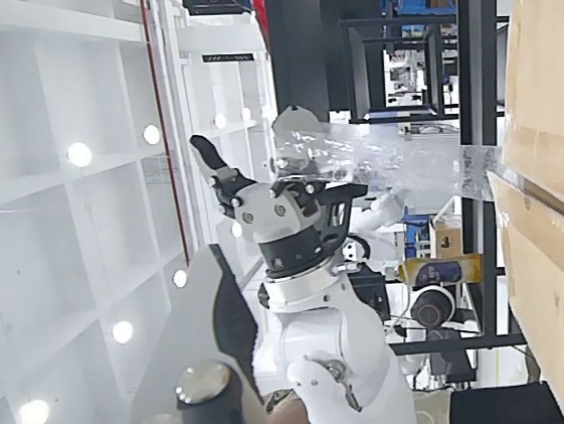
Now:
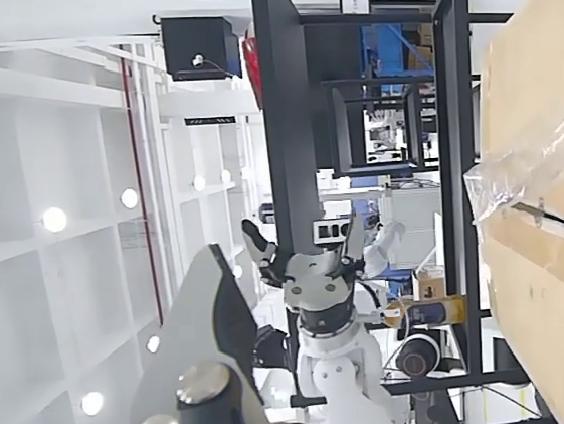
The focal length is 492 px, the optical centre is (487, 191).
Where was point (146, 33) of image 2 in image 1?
out of view
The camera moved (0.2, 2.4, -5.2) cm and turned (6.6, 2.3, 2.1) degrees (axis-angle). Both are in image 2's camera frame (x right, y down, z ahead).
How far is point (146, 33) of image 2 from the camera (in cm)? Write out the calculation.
In image 1: out of view, so can't triangulate
Depth ~ 286.4 cm
